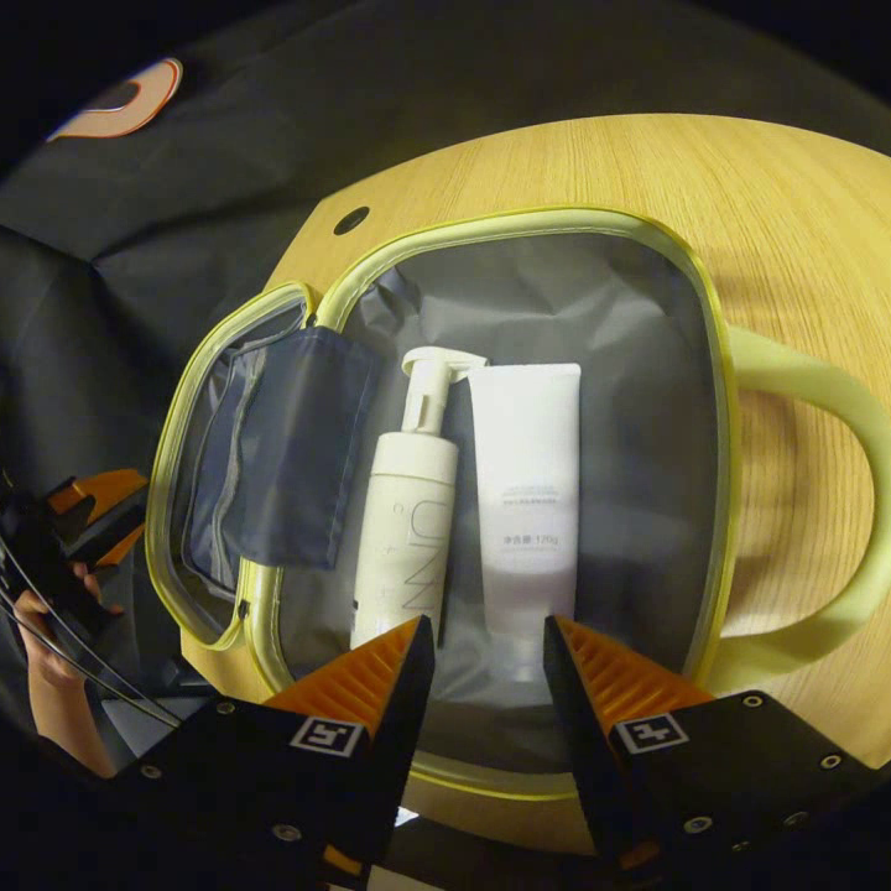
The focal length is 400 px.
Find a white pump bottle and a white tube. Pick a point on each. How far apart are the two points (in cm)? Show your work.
White pump bottle: pixel (405, 536), depth: about 16.3 cm
White tube: pixel (526, 394), depth: about 17.3 cm
Difference across the image: about 8.7 cm
Depth difference = 17.3 - 16.3 = 1.0 cm
Distance = sqrt(difference across the image^2 + depth difference^2) = sqrt(8.7^2 + 1.0^2) = 8.8 cm
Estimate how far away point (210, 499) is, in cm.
27.5
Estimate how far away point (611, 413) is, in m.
0.177
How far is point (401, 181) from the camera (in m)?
0.357
